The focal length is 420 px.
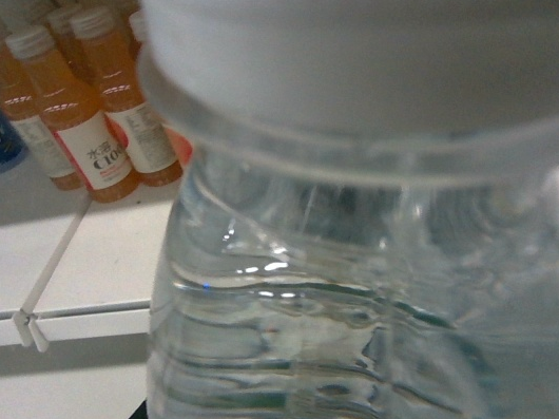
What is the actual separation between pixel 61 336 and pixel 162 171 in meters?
0.20

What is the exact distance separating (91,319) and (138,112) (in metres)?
0.21

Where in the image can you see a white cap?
[364, 23]

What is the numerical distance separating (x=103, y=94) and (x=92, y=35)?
58 millimetres

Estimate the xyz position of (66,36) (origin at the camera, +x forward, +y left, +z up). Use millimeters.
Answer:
(427, 216, 176)

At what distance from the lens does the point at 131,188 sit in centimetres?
51.0

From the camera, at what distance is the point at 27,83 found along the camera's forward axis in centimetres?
46.3

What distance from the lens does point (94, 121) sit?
450 mm

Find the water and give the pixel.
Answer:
(364, 267)

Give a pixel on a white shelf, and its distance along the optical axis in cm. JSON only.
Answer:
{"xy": [91, 255], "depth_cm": 44.2}

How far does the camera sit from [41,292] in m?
0.41

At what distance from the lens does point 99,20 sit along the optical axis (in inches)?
15.83

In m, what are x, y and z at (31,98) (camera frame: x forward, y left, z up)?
(0.464, 0.275, 0.123)

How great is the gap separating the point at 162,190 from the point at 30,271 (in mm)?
163

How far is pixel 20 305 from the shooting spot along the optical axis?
1.299ft

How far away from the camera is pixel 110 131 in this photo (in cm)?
46.9

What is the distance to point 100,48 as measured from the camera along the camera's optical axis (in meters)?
0.42
